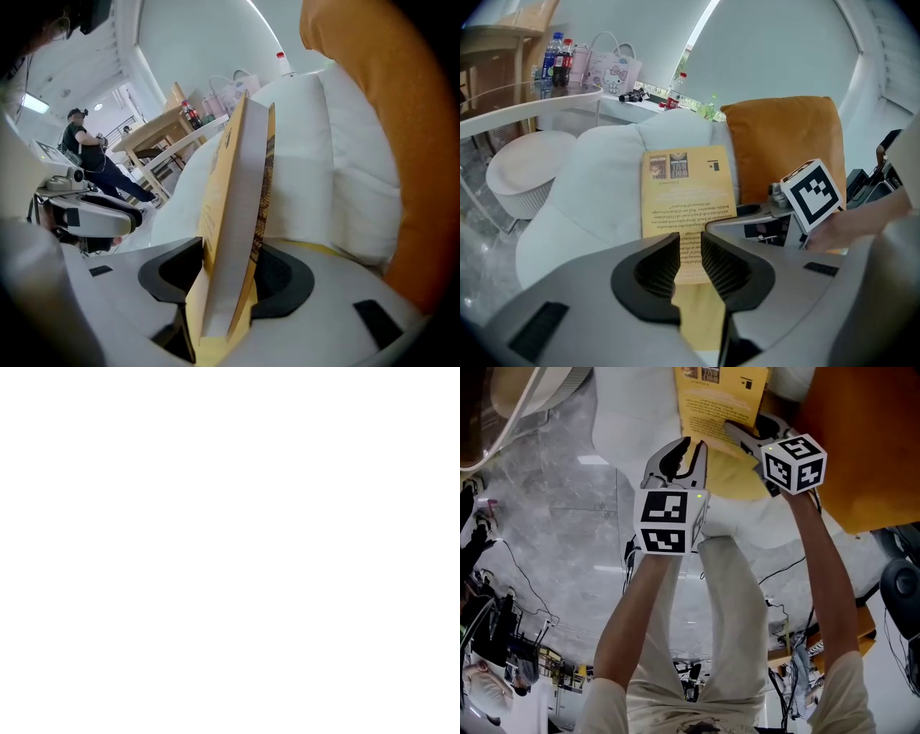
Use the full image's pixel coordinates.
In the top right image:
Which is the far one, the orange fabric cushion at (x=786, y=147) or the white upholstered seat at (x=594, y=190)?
the orange fabric cushion

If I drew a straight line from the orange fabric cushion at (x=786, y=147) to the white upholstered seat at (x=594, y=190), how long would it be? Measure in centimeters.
38.6 cm

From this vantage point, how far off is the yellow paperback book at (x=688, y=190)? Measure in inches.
7.7 in

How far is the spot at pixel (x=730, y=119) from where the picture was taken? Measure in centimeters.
31.8 cm

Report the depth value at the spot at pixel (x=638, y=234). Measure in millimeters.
170 mm

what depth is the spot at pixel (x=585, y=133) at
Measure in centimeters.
17.2 cm

